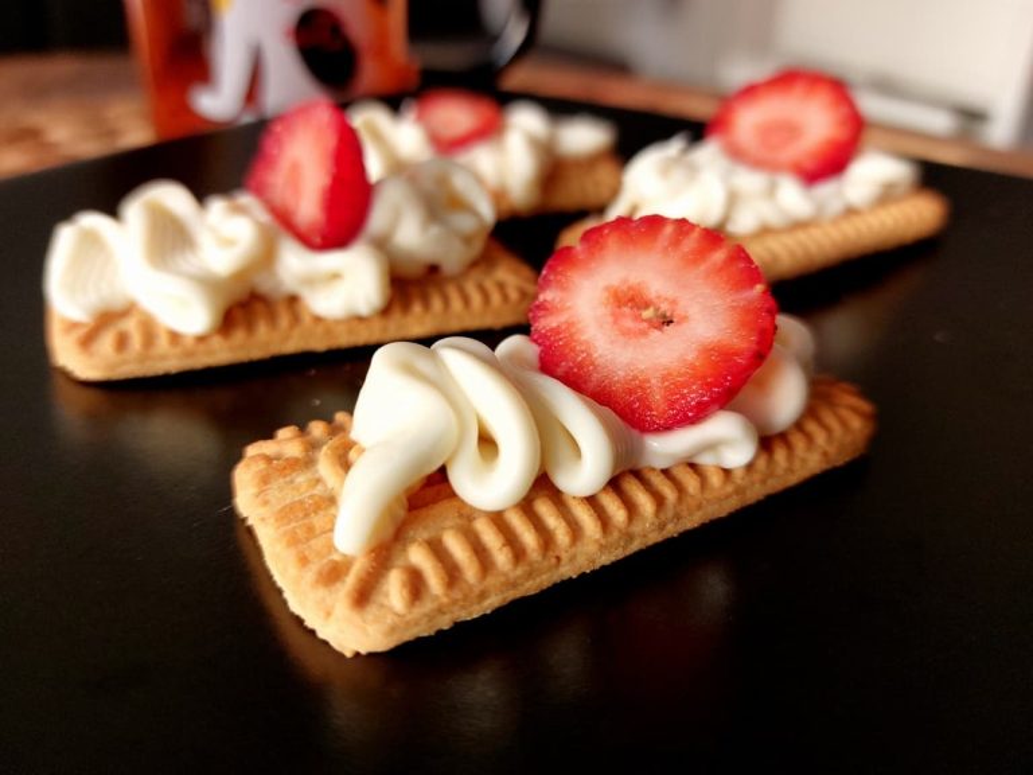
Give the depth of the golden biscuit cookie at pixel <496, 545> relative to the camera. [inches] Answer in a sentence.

The camera sees the golden biscuit cookie at pixel <496, 545> at a depth of 7.8in.

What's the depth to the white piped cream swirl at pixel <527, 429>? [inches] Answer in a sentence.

From where the picture was taken, the white piped cream swirl at pixel <527, 429> is about 7.9in away.

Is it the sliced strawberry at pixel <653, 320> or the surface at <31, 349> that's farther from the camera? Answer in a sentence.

Seen from the camera, of the sliced strawberry at pixel <653, 320> and the surface at <31, 349> the further one is the surface at <31, 349>.

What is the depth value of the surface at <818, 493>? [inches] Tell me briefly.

The camera depth at the surface at <818, 493> is 8.9in.

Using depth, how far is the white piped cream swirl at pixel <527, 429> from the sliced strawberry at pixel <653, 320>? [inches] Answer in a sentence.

The white piped cream swirl at pixel <527, 429> and the sliced strawberry at pixel <653, 320> are 0.9in apart.

